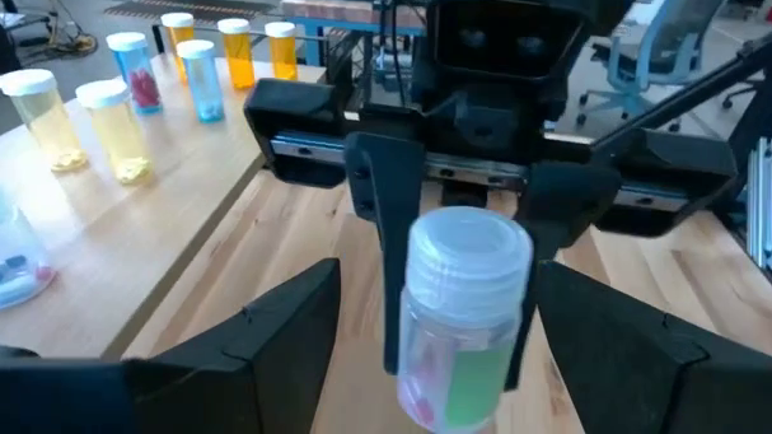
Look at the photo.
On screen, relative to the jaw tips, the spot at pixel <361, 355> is lower.
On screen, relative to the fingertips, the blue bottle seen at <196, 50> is higher.
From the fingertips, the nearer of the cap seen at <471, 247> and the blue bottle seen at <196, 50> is the cap.
